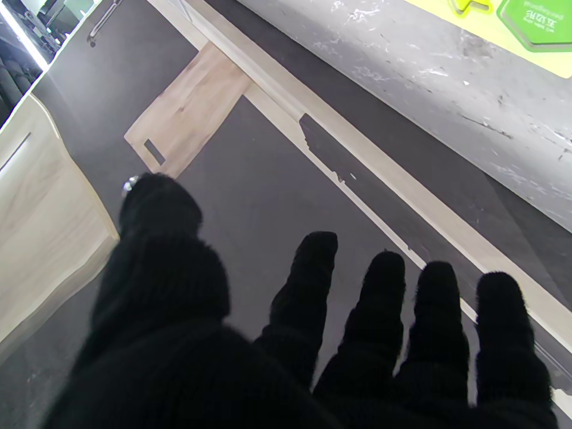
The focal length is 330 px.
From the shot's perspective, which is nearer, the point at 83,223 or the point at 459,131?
the point at 459,131

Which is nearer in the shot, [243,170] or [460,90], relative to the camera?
[460,90]

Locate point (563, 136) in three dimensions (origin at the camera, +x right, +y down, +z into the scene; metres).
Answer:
(0.221, -0.062, 0.234)

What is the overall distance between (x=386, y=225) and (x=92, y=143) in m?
0.709

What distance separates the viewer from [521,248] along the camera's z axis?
41.9 cm

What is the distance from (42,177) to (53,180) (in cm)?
4.4

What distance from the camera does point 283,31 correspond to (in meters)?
0.658

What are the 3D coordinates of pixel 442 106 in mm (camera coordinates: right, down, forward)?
(187, -129, 369)

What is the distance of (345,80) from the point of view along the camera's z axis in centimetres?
58.5

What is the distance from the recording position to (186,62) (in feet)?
2.508

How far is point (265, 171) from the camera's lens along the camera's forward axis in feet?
2.093

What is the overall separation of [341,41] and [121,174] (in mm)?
560

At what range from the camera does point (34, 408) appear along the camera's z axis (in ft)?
2.316

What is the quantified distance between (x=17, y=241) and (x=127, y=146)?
0.336 m

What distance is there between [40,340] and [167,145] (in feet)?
1.583

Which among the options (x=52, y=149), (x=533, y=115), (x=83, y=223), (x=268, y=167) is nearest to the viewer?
(x=533, y=115)

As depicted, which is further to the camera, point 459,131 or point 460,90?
point 459,131

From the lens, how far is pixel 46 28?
2.884 m

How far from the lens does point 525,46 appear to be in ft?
0.605

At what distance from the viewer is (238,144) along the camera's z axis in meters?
0.675

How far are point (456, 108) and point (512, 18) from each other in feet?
0.593

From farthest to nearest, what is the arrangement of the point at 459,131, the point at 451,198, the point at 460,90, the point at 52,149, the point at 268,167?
the point at 52,149
the point at 268,167
the point at 451,198
the point at 459,131
the point at 460,90

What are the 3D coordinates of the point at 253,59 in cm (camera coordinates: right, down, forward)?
(-6.6, -32.3, 68.5)
